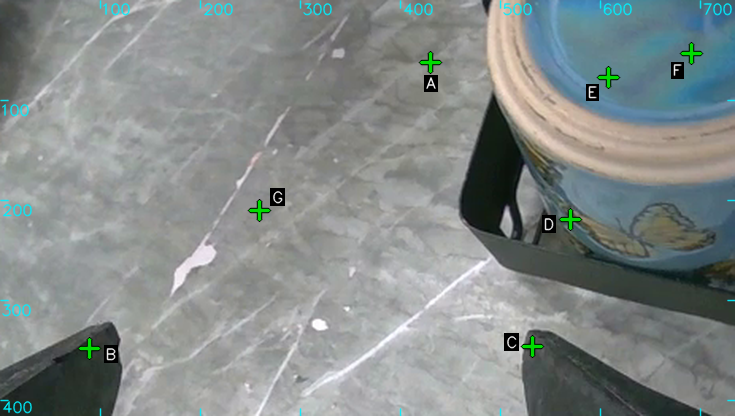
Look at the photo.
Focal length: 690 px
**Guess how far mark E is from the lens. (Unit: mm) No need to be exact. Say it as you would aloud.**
one hundred fifty-two millimetres

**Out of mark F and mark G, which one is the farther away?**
mark G

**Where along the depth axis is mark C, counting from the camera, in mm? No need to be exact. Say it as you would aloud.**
one hundred forty millimetres

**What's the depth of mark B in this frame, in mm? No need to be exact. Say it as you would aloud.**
one hundred twenty-eight millimetres

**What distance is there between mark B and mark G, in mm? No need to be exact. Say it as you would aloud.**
two hundred twenty-five millimetres

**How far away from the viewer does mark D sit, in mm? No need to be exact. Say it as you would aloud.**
two hundred one millimetres

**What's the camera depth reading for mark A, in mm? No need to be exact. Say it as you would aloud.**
three hundred forty millimetres

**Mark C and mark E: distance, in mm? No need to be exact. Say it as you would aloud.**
sixty millimetres

